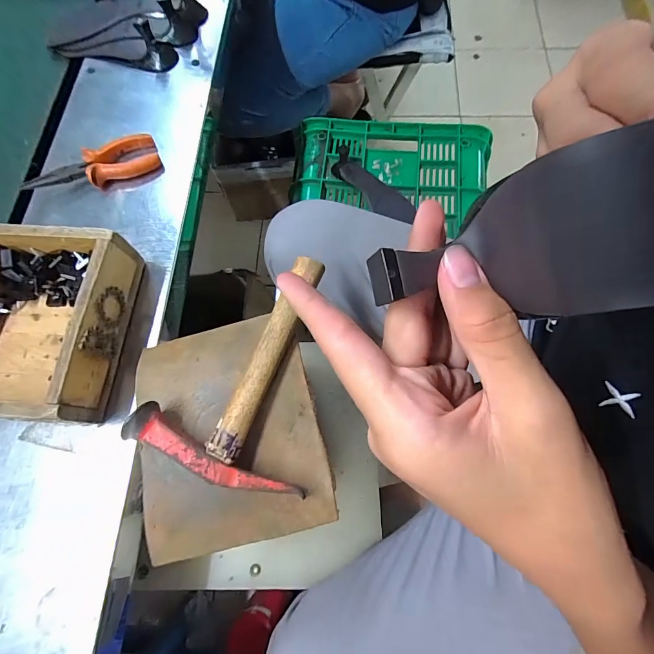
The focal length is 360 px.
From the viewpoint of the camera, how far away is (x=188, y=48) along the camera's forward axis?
52.2 centimetres

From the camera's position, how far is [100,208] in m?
0.430

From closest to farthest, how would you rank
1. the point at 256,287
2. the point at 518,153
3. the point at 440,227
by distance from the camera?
the point at 440,227 → the point at 256,287 → the point at 518,153

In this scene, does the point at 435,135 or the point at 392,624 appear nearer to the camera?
the point at 392,624

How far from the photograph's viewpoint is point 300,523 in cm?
28.3

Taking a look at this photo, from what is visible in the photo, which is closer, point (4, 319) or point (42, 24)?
point (4, 319)

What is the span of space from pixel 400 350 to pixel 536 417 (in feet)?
0.165

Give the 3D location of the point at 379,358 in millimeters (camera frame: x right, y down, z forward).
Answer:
(19, 11, 131)

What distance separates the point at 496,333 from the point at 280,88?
82.9 centimetres

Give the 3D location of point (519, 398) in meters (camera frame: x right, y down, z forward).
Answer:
(0.062, 0.023, 0.116)

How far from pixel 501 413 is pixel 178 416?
273mm

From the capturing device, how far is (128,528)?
0.402 meters

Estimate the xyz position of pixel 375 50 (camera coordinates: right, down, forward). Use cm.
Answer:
(9.9, -56.5, 73.4)

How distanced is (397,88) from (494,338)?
38.55 inches

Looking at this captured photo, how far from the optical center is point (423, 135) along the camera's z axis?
28.35 inches

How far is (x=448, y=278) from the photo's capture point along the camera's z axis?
0.425 feet

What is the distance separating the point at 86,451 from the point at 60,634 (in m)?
0.142

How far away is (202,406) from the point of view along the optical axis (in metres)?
0.314

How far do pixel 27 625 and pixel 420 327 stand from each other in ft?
1.331

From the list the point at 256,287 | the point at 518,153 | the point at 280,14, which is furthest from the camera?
the point at 518,153

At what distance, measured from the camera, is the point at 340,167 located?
689 mm

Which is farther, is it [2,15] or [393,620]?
[2,15]

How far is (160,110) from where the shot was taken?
481mm
